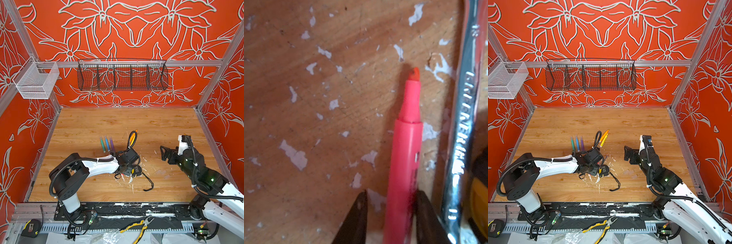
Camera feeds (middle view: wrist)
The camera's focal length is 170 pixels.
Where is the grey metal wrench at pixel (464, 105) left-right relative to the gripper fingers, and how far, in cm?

4.0 cm right

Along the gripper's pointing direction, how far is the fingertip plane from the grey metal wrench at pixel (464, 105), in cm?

roughly 1.6 cm

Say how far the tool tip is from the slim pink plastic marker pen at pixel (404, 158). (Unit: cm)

roughly 2.9 cm

